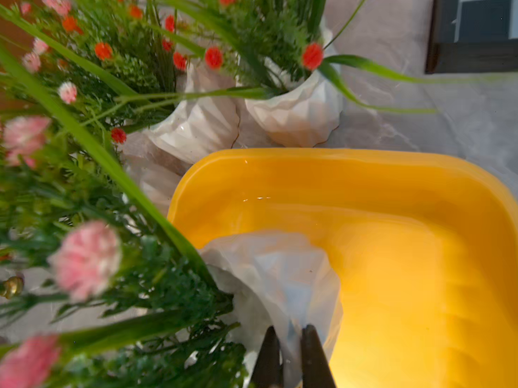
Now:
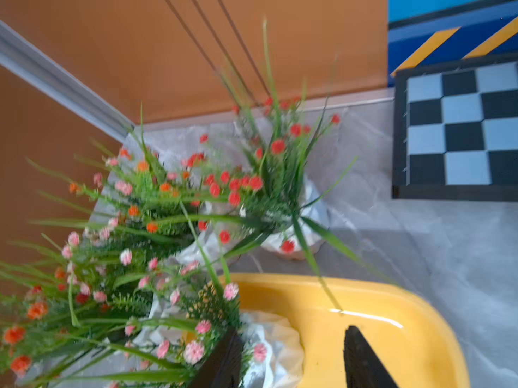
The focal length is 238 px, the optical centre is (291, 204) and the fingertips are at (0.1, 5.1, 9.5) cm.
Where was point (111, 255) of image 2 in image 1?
[46, 91]
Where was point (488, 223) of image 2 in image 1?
out of view
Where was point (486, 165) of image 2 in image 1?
out of view
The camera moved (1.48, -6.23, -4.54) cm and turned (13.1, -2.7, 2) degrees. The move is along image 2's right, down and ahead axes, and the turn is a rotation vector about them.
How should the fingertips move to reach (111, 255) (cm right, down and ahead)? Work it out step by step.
Match in image 1: (46, 91)
Lens distortion: small, but non-square pixels can throw off triangulation
Depth by eye: about 19.8 cm
Right of the camera: about -15.0 cm
Down from the camera: about 4.0 cm
Offset = (right, down, depth) - fingertips = (-15.0, 4.0, 19.8) - (0.1, 5.1, 9.5) = (-15.1, -1.1, 10.3) cm
Between the fingers? no
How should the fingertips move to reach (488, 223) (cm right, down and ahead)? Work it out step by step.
Match in image 1: out of view, so can't triangulate
Depth by eye: about 24.9 cm
Right of the camera = (x - centre x) * depth / focal length = (488 - 291) * 24.9 / 238 = 20.6 cm
Down from the camera = (y - centre y) * depth / focal length = (223 - 204) * 24.9 / 238 = 2.0 cm
Offset = (right, down, depth) - fingertips = (20.6, 2.0, 24.9) - (0.1, 5.1, 9.5) = (20.5, -3.1, 15.4) cm
Between the fingers? no
